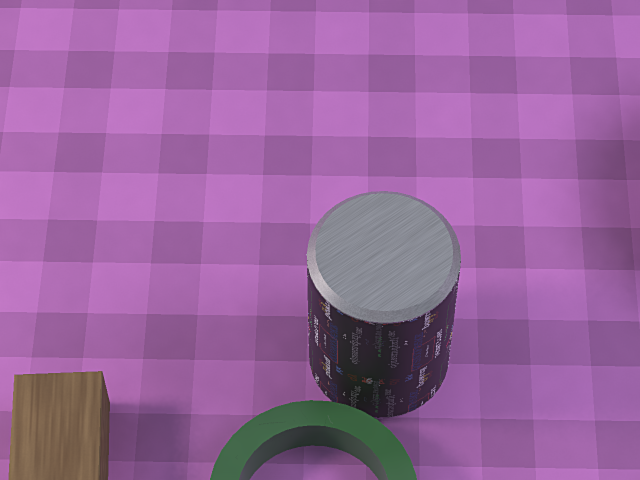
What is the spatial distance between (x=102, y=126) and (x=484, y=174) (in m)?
0.221

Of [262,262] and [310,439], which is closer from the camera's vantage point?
[310,439]

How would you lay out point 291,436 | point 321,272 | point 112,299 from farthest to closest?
point 112,299 → point 291,436 → point 321,272

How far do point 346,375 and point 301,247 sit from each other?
114mm

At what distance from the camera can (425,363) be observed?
0.873 m

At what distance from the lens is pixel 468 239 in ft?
3.189

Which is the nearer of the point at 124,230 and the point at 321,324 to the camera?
the point at 321,324

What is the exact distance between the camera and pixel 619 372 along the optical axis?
928mm

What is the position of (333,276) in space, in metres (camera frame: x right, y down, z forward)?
(0.006, 0.017, 0.832)

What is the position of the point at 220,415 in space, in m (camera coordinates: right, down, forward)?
(-0.052, 0.092, 0.916)

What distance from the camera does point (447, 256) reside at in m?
0.837

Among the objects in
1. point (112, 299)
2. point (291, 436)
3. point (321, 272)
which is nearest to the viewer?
point (321, 272)

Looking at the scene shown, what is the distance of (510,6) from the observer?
1059mm

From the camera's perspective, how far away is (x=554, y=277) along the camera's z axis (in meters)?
0.959

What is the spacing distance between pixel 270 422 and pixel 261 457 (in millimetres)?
20

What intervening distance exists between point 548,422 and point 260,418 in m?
0.151

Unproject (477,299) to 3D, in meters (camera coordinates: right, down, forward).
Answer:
(0.085, 0.032, 0.952)

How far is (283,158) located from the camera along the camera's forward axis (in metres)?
1.001

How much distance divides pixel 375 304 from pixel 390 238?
3.7 centimetres

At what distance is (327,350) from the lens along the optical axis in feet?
2.861

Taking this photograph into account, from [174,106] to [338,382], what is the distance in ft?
0.721

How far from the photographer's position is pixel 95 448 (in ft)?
2.841

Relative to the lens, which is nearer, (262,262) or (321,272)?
(321,272)
